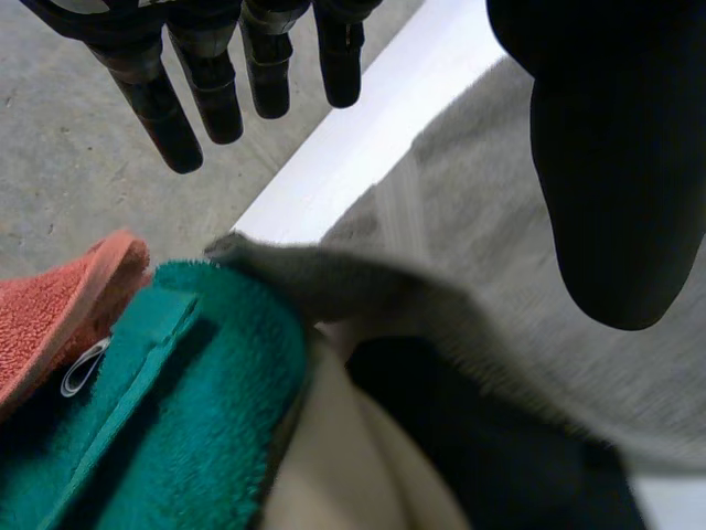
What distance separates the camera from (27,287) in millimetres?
166

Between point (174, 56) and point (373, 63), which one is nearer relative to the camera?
point (174, 56)

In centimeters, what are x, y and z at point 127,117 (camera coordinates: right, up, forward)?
(-26.7, 17.8, 50.7)

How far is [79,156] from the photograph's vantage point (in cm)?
48.1

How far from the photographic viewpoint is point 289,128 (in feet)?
2.096

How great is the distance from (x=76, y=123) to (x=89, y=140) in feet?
0.070

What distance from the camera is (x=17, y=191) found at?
45.0 cm

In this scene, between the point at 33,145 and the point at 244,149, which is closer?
the point at 33,145

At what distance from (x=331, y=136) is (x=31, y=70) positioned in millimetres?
343

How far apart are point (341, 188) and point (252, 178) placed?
0.600 feet

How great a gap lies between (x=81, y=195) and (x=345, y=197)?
300mm

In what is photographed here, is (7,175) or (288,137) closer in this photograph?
(7,175)

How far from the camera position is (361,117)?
1.888 feet

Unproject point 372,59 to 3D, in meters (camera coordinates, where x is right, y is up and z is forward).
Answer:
(0.030, 0.350, 0.719)

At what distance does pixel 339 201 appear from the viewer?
0.469 metres

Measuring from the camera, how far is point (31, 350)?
14.6cm

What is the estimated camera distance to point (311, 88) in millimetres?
655
